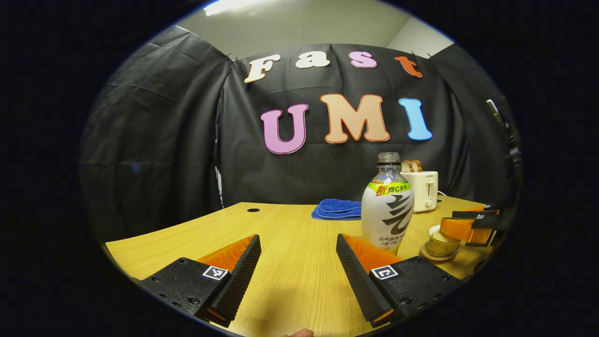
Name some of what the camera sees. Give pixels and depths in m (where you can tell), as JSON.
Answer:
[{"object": "bottle", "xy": [387, 206], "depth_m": 0.157}, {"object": "teacup", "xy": [439, 241]}]

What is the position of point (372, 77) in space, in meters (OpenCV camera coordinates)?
(0.485, -0.707, 0.724)

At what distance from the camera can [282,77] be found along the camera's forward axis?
0.83 metres

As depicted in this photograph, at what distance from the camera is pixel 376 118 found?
70.2cm

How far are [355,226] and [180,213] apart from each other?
2.746ft

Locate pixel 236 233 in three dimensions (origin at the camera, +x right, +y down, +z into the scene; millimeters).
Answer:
(-174, 194, 352)

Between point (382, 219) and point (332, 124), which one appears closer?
point (382, 219)

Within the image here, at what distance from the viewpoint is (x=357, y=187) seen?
73.8 centimetres

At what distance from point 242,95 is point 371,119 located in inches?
31.21

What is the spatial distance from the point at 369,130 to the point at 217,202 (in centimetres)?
94.8

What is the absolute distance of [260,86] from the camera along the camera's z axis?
825mm

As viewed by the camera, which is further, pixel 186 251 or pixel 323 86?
pixel 323 86

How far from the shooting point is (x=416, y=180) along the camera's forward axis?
39.8 cm

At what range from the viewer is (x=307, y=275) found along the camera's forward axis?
184 mm

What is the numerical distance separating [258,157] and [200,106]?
51.4 centimetres

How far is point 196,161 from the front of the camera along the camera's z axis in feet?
2.18

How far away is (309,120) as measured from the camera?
0.78 m

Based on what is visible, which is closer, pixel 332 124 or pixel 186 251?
pixel 186 251
